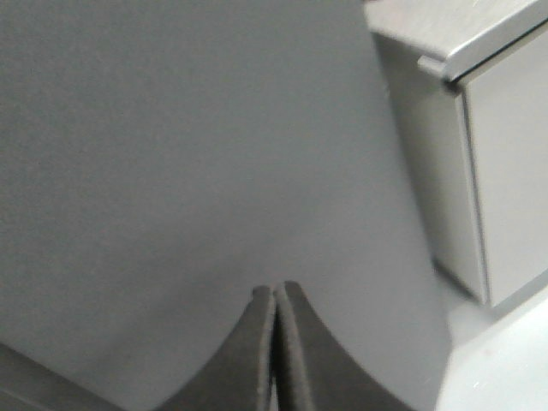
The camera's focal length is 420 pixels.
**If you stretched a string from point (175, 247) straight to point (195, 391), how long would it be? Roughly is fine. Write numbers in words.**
nine centimetres

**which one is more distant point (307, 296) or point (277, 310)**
point (307, 296)

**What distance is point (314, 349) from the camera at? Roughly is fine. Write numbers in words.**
eight centimetres

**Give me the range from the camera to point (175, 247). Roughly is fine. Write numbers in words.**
sixteen centimetres

